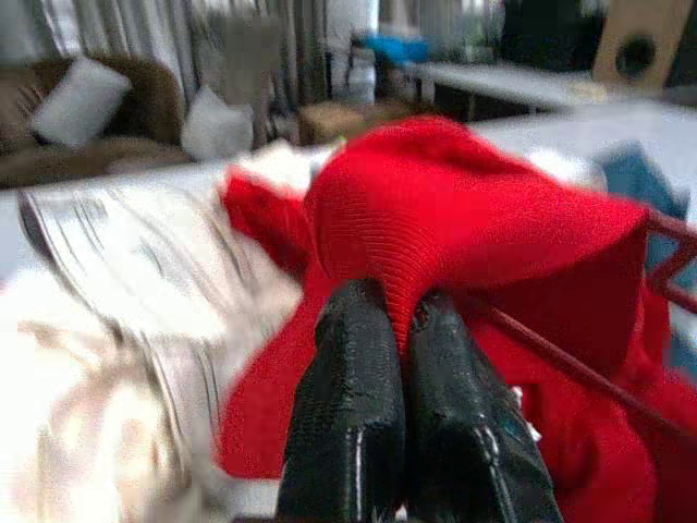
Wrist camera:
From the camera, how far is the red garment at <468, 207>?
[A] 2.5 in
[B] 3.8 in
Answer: [B]
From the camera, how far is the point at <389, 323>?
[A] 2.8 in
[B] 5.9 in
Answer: [A]
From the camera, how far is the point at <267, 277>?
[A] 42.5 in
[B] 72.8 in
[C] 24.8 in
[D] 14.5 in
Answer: [D]
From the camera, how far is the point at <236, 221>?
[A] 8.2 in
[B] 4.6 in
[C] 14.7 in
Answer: [C]
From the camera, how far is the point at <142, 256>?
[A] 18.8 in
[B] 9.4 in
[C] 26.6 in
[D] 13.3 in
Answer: [D]
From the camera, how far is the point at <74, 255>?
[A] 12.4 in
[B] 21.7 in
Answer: [A]
